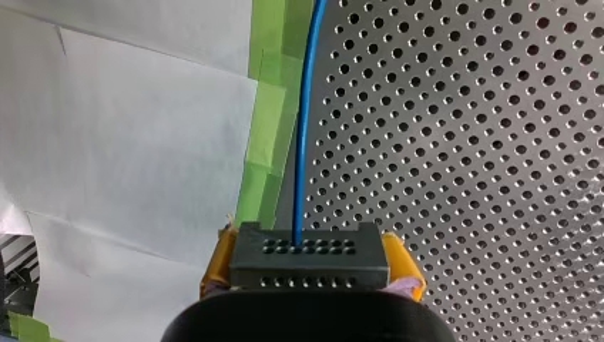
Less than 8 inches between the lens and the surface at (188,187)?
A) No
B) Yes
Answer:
A
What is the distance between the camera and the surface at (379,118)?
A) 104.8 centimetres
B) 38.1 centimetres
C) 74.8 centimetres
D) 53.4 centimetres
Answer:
B
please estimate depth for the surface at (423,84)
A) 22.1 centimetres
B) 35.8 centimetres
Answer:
B
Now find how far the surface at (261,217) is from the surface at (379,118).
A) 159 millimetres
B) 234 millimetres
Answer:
A
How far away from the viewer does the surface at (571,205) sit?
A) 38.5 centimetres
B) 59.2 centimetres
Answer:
A
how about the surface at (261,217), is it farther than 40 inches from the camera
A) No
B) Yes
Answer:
A
